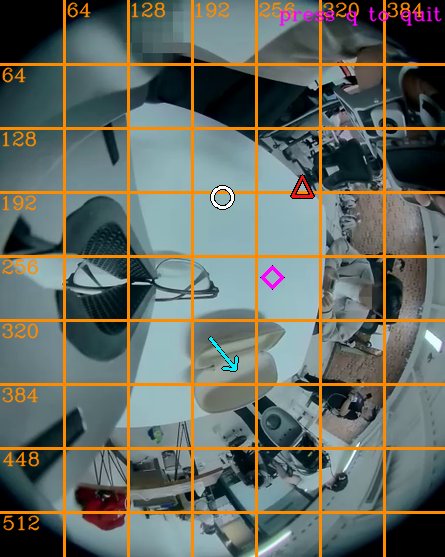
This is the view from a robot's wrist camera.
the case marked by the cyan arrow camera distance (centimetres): 22.5
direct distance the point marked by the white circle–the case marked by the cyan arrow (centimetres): 30.6
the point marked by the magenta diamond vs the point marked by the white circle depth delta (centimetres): 6.7
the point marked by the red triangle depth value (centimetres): 29.2
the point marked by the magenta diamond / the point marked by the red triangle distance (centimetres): 30.2
